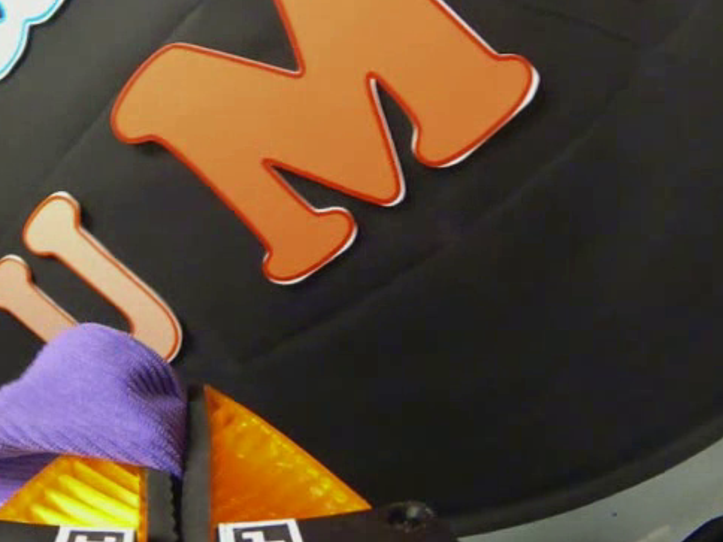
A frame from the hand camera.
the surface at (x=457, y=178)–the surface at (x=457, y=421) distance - 0.42 m.
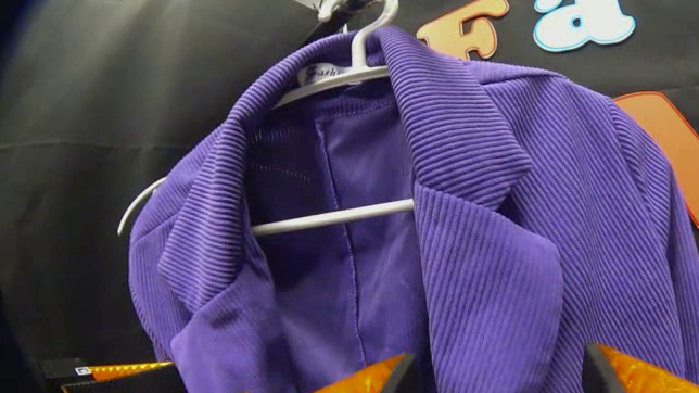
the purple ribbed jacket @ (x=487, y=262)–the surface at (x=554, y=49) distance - 0.75 m.
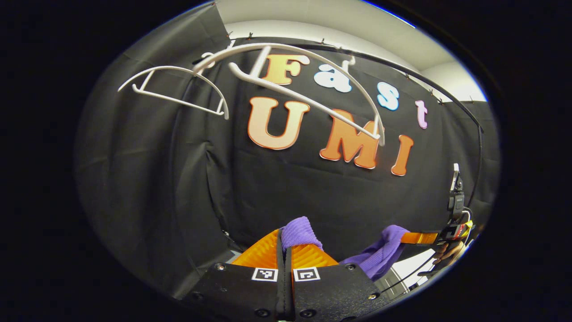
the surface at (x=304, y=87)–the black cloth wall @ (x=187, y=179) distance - 0.85 m.
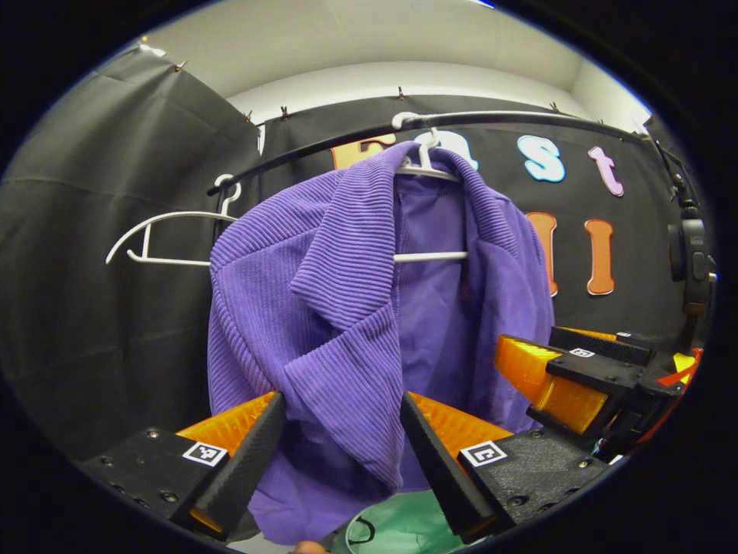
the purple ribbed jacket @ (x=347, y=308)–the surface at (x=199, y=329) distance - 0.62 m.
